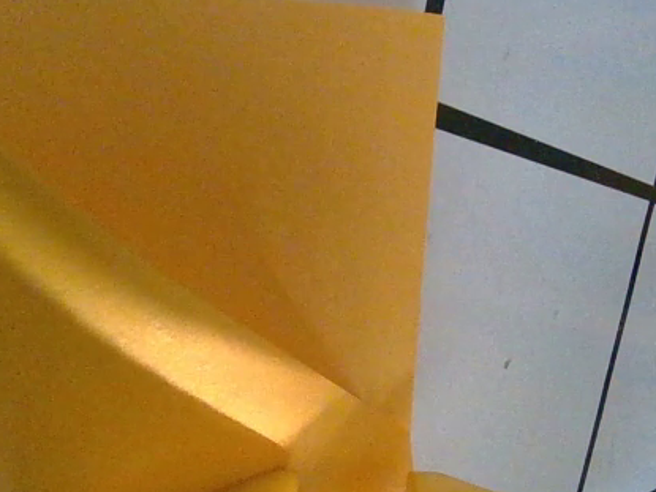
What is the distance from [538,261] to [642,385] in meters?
0.087

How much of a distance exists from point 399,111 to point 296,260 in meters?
0.026

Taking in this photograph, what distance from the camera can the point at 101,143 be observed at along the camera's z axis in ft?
0.209

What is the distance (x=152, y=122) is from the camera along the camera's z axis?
67 mm

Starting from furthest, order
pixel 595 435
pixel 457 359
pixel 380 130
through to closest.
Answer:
pixel 595 435 → pixel 457 359 → pixel 380 130

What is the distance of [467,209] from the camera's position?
110 millimetres

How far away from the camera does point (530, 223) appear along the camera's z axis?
0.124m

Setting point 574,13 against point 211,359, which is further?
point 574,13

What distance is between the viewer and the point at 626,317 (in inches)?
6.62

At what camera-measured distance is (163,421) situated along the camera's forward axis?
73mm

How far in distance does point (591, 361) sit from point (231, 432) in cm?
11.3

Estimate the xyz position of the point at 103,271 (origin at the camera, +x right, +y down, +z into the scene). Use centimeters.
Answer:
(-2.3, 0.3, 6.5)

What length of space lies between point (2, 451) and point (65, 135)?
0.106 ft

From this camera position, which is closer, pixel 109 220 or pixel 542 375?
pixel 109 220

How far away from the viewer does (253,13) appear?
7.3cm

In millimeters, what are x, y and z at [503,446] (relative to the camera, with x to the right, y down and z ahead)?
(39, 45, 136)

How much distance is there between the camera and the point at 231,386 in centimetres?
7.8

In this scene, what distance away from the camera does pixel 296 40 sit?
0.077 meters

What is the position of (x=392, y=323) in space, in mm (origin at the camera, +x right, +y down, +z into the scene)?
(10, 12, 96)

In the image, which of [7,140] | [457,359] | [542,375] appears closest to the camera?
[7,140]

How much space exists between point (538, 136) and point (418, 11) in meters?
0.042

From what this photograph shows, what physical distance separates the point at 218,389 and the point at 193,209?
0.074ft

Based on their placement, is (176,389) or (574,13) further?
(574,13)
